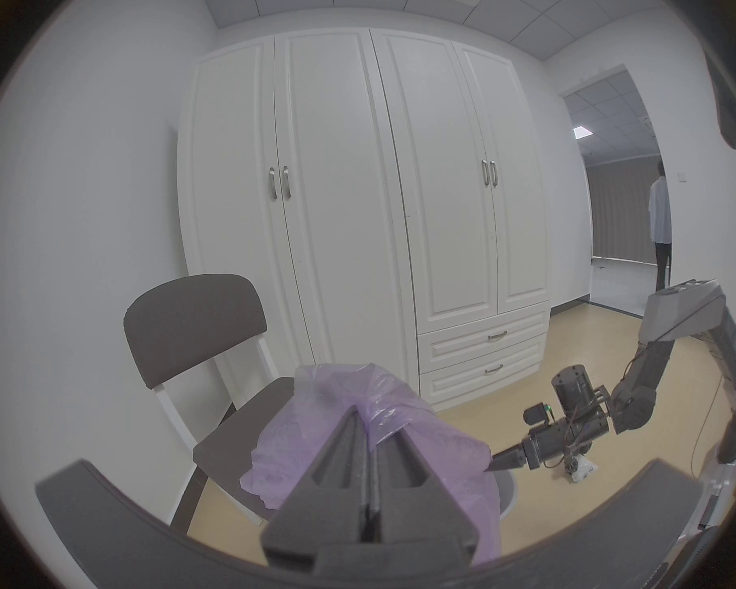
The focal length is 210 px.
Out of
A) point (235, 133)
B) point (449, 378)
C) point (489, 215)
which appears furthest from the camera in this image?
point (449, 378)

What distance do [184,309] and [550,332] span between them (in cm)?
218.0

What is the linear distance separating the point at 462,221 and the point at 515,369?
2.717 feet

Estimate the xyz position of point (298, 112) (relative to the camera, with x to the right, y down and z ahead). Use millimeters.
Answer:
(-239, -631, 567)

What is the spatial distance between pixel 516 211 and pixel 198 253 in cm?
127.2

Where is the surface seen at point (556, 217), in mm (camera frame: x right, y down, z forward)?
(1731, -725, 1455)

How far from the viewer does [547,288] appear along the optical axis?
0.875 metres

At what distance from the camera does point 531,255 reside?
821 millimetres

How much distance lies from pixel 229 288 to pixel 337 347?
416 mm

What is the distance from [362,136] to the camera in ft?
2.033

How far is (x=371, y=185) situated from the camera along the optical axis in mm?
660

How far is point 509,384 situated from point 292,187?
137.9 centimetres

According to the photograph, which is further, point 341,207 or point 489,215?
point 489,215

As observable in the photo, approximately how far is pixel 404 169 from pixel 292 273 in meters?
0.528

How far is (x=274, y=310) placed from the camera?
68.7 centimetres

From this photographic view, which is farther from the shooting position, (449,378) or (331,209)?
(449,378)

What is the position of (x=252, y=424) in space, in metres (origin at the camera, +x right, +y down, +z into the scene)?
(-0.279, 0.310, 0.410)

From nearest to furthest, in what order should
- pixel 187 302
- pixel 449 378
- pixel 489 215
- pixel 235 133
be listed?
pixel 187 302
pixel 235 133
pixel 489 215
pixel 449 378

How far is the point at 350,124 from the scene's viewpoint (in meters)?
0.604

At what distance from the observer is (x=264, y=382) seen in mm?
726

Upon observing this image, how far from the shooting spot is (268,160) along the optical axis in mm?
588

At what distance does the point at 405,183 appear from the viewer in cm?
67.6

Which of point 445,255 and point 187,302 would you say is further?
point 445,255
